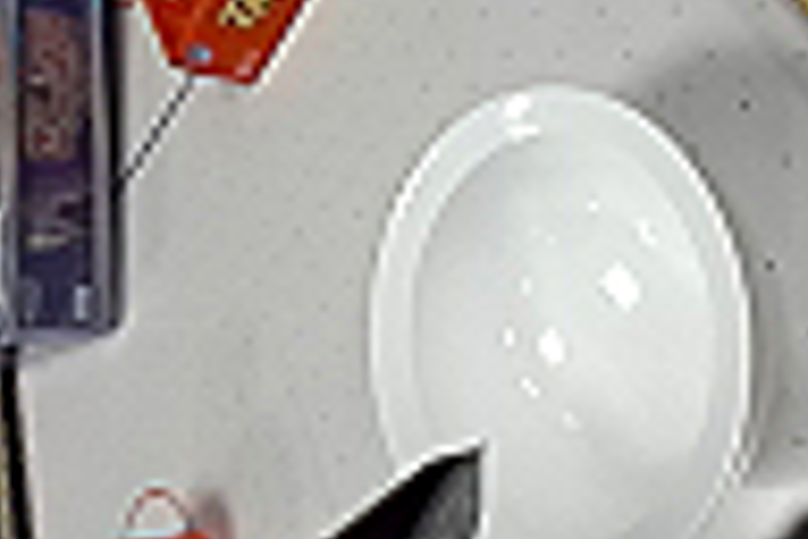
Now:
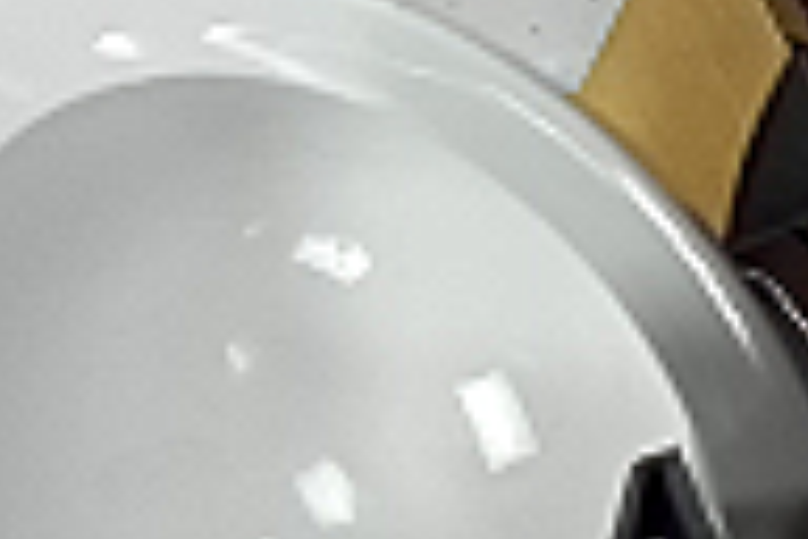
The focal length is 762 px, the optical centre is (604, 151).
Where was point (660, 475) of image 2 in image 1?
on the gripper
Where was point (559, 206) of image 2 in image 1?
moved
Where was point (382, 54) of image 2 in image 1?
moved
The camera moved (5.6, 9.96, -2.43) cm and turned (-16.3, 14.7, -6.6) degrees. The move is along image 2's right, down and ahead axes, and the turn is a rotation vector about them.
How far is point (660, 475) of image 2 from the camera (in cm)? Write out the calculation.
Match in image 1: it moves with the camera, so can't triangulate
Depth by eye ≈ 11.3 cm
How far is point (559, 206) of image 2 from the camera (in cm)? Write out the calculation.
Match in image 1: it moved, so can't triangulate
Depth by eye ≈ 12.1 cm
